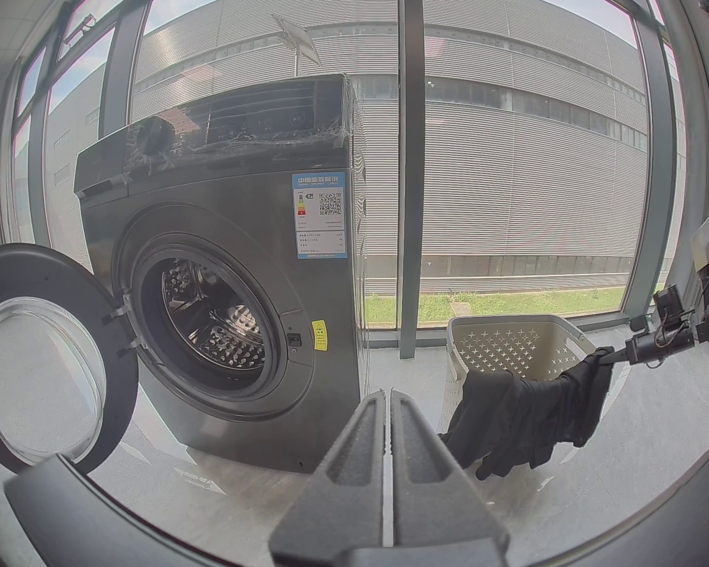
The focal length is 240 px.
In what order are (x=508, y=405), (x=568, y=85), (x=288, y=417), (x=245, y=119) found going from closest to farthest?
(x=245, y=119)
(x=508, y=405)
(x=288, y=417)
(x=568, y=85)

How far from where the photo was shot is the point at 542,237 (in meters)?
0.84

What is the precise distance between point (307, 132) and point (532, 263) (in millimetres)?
1080

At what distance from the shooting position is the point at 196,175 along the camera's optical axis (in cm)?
28.0

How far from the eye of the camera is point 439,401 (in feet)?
2.51

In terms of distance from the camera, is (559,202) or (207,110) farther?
(559,202)

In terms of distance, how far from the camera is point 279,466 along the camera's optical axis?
53.6cm

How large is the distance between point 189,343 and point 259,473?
396 millimetres

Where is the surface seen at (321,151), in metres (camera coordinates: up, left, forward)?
(0.155, 0.042, 0.258)

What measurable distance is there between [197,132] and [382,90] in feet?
2.40

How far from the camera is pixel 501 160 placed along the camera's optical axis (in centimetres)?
75.4

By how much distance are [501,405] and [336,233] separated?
42.2cm

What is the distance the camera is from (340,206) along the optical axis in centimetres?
28.5

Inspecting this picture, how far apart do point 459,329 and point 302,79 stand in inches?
25.52

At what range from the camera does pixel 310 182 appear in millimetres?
275

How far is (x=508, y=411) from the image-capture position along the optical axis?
14.41 inches

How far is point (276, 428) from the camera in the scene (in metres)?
0.46

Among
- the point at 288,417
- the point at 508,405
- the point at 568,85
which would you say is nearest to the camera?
the point at 508,405

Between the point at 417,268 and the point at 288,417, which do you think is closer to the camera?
the point at 288,417

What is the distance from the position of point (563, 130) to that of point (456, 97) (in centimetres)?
52.0

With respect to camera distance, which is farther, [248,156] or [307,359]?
[307,359]

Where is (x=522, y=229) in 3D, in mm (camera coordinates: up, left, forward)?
(221, -704, 843)

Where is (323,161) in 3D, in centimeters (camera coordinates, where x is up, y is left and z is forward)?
(14.5, 3.9, 26.4)
